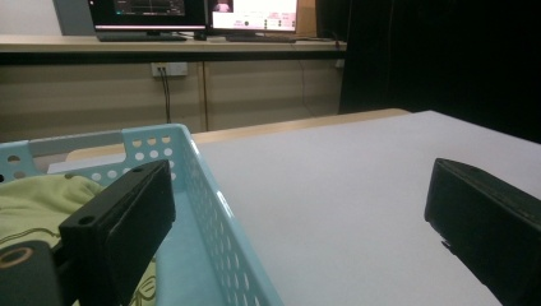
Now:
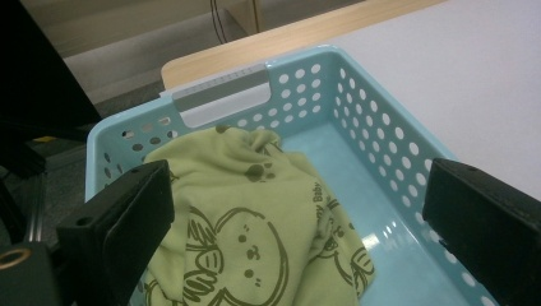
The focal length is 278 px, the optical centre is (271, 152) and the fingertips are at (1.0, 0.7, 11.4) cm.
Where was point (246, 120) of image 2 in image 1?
[101, 175]
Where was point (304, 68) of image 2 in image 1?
[155, 137]
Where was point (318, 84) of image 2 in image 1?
[170, 153]
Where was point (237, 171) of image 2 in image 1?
[69, 211]
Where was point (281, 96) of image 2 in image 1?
[135, 158]
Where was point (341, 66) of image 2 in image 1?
[182, 139]
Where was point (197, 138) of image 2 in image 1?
[42, 180]
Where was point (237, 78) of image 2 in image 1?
[94, 135]
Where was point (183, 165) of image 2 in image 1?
[18, 202]
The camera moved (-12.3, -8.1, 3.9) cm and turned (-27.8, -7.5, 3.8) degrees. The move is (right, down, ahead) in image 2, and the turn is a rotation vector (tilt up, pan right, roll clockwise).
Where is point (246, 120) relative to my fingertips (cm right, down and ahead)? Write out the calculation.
In image 1: (101, 175)
Lens distortion: small
Without the rotation = (101, 175) rotated by (27.8, 7.5, -3.8) degrees = (136, 48)
Parallax in x = 136 − 246 = -110 px
Pixels from centre = 136 − 271 = -135 px
Depth = (focal length × move right − pixels from centre × move ahead) ÷ parallax = (278 × (-12.3) − (-135) × 3.9) ÷ (-110) = (-3419.4 − (-526.5)) ÷ (-110) = -2892.9 ÷ (-110) = 26.3 cm
Right of the camera = (x − centre x) × depth ÷ focal length = (246 − 271) × 26.3 ÷ 278 = -2.4 cm
Down from the camera = (y − centre y) × depth ÷ focal length = (120 − 152) × 26.3 ÷ 278 = -3.0 cm
From the fingertips = (right, down, depth) − fingertips = (-2.4, -3.0, 26.3) − (1.0, 0.7, 11.4) = (-3.4, -3.7, 14.9) cm
Between the fingers? no
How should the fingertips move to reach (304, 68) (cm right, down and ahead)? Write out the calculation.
In image 1: (155, 137)
Lens distortion: small
Without the rotation = (155, 137) rotated by (27.8, 7.5, -3.8) degrees = (177, -2)
Parallax in x = 177 − 304 = -127 px
Pixels from centre = 177 − 271 = -94 px
Depth = (focal length × move right − pixels from centre × move ahead) ÷ parallax = (278 × (-12.3) − (-94) × 3.9) ÷ (-127) = (-3419.4 − (-366.6)) ÷ (-127) = -3052.8 ÷ (-127) = 24.0 cm
Right of the camera = (x − centre x) × depth ÷ focal length = (304 − 271) × 24.0 ÷ 278 = 2.8 cm
Down from the camera = (y − centre y) × depth ÷ focal length = (68 − 152) × 24.0 ÷ 278 = -7.3 cm
From the fingertips = (right, down, depth) − fingertips = (2.8, -7.3, 24.0) − (1.0, 0.7, 11.4) = (1.8, -8.0, 12.6) cm
Between the fingers? no
